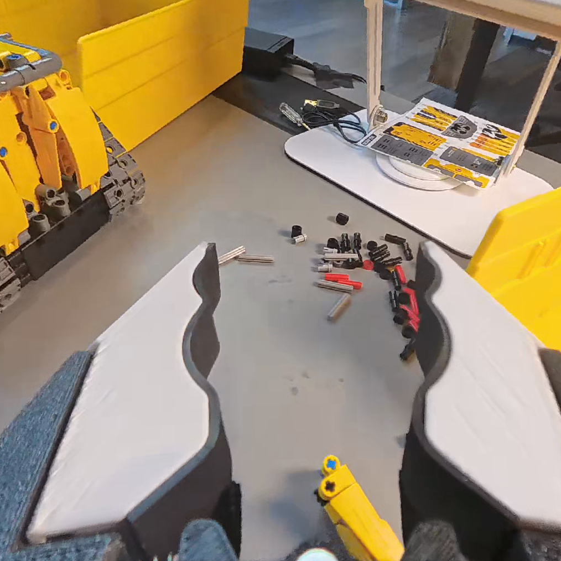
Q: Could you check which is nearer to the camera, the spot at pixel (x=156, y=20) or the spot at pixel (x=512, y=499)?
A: spot at pixel (x=512, y=499)
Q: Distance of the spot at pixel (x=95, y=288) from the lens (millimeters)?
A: 287
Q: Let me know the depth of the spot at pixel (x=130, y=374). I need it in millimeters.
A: 87
